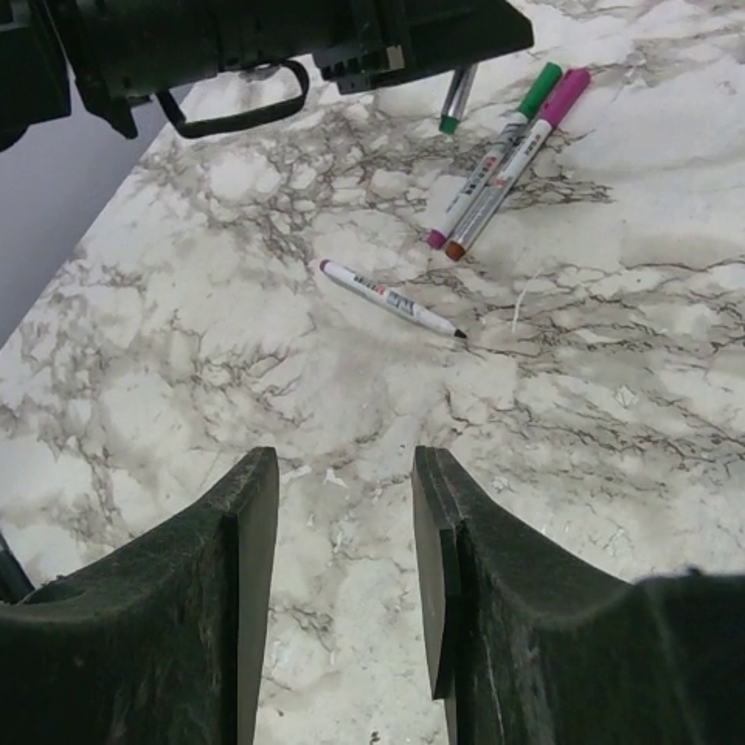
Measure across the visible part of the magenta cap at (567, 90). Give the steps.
Physical size ≈ 4.0 cm
Endpoints: (546, 120), (584, 69)
Size in pixels = √((584 − 546)² + (120 − 69)²) = 64 px
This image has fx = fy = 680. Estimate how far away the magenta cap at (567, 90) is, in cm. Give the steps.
Distance = focal length × physical size ÷ size in pixels = 680 × 4.0 ÷ 64 = 42.5 cm
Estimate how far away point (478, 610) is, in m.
0.071
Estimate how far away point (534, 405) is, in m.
0.322
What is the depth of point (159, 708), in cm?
6.5
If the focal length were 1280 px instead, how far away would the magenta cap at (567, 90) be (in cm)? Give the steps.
Distance = focal length × physical size ÷ size in pixels = 1280 × 4.0 ÷ 64 = 80.0 cm
